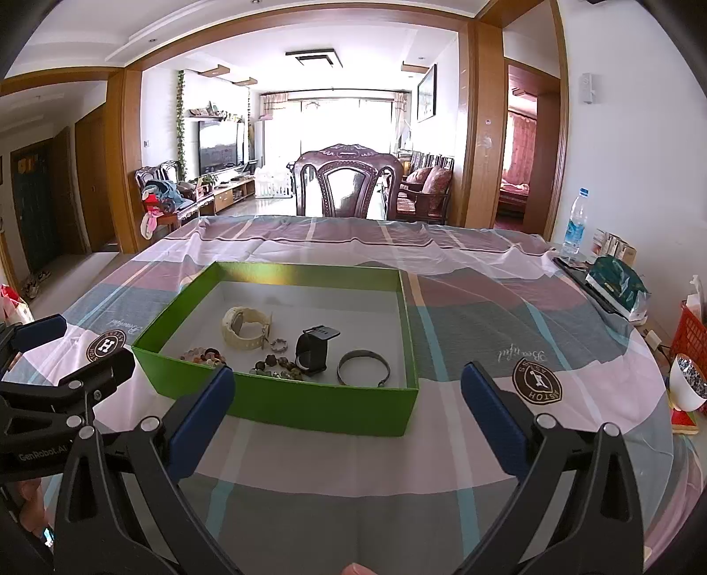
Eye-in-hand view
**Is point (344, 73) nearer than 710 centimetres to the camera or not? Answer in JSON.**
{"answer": true}

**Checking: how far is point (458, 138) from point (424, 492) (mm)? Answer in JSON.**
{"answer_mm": 2585}

